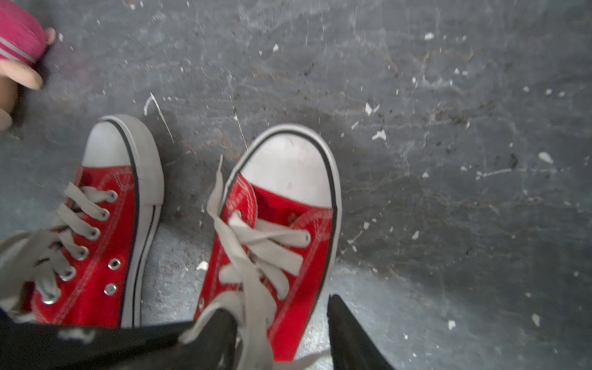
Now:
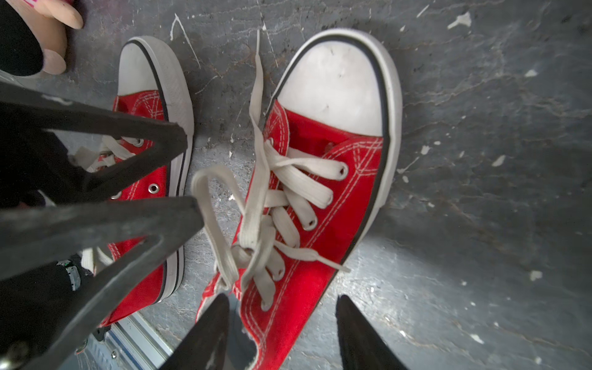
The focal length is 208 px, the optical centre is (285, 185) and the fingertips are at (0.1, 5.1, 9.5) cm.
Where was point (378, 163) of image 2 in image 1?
[330, 229]
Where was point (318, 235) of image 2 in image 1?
[290, 302]
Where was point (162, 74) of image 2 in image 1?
[136, 151]
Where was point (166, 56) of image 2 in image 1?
[141, 135]
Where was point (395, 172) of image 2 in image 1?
[344, 239]
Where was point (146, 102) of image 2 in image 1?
[117, 177]
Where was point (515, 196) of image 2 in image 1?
[430, 261]
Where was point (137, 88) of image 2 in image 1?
[108, 163]
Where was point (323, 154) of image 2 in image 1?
[290, 225]
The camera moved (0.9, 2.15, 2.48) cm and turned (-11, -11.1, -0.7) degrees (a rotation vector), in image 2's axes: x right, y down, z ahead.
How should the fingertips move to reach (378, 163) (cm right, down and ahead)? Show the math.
In image 1: (330, 229)
Lens distortion: small, but non-square pixels can throw off triangulation
Depth by eye ≈ 11.0 cm
Right of the camera = (x - centre x) * depth / focal length = (378 - 285) * 11.0 / 208 = 4.9 cm
Down from the camera = (y - centre y) * depth / focal length = (163 - 185) * 11.0 / 208 = -1.2 cm
Offset = (right, down, depth) - fingertips = (4.9, -1.2, 11.0) - (0.1, 5.1, 9.5) = (4.8, -6.3, 1.5) cm
Would the fingertips close on that exact spot? no
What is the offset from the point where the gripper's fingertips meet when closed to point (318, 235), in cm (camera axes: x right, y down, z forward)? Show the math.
In image 1: (290, 302)
Lens distortion: small, but non-square pixels can throw off triangulation
Depth by eye ≈ 11.7 cm
Right of the camera ≈ 1.9 cm
Down from the camera ≈ 2.6 cm
Offset = (right, down, depth) - fingertips = (1.9, 2.6, 11.7) - (0.1, 5.1, 9.5) = (1.8, -2.5, 2.2) cm
Would the fingertips close on that exact spot? no
